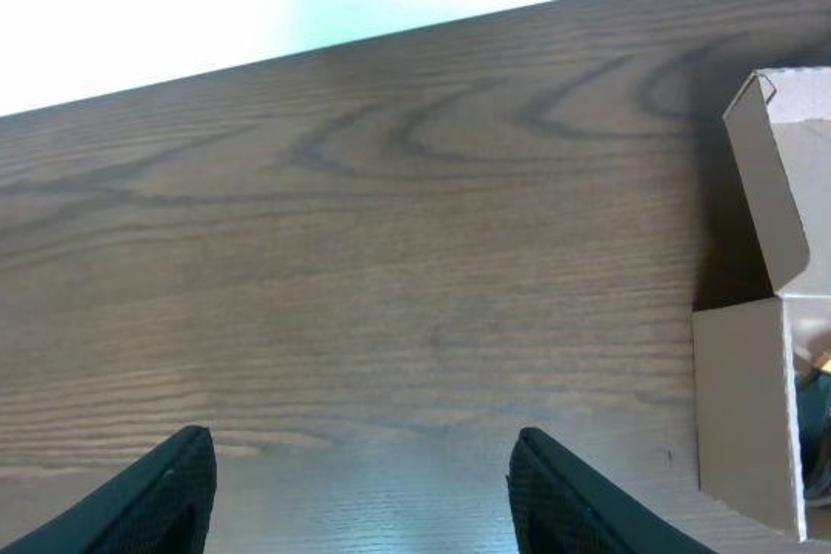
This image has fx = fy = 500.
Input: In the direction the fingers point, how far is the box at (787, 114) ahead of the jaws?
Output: 270 mm
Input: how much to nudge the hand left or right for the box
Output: 283 mm right
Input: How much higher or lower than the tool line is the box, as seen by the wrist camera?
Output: 25 mm up
